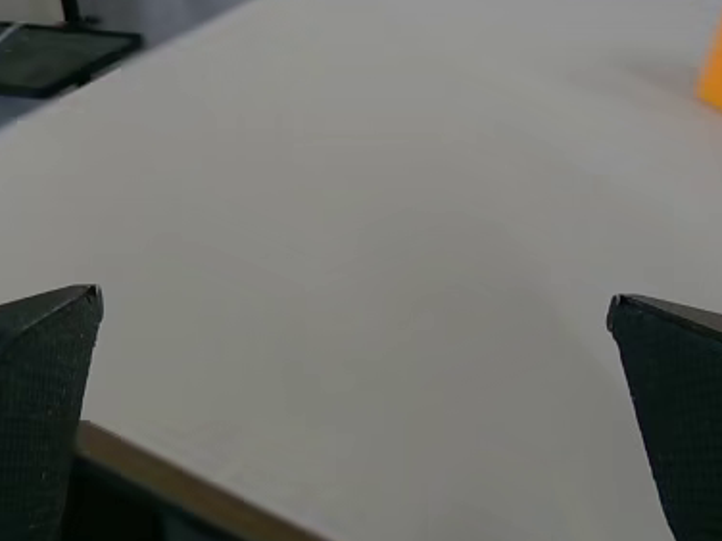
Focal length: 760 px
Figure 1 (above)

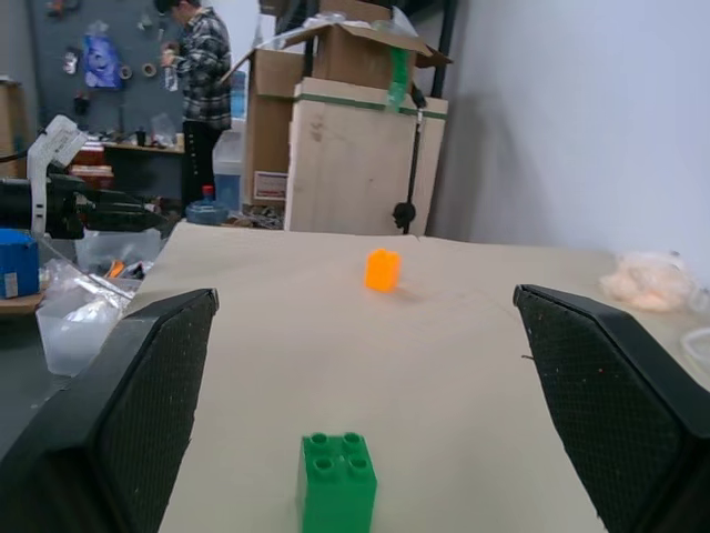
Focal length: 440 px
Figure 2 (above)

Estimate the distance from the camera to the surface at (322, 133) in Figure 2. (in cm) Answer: The camera is 115.8 centimeters from the surface at (322, 133) in Figure 2.
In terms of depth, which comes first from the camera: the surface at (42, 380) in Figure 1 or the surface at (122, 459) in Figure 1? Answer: The closer one is the surface at (42, 380) in Figure 1.
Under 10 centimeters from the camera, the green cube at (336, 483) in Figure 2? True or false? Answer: False.
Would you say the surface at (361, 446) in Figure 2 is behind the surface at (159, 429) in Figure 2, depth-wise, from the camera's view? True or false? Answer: True.
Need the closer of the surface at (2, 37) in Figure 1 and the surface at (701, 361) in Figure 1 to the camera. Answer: I'd say the surface at (701, 361) in Figure 1.
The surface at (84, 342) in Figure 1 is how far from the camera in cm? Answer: Estimated at 9.7 centimeters.
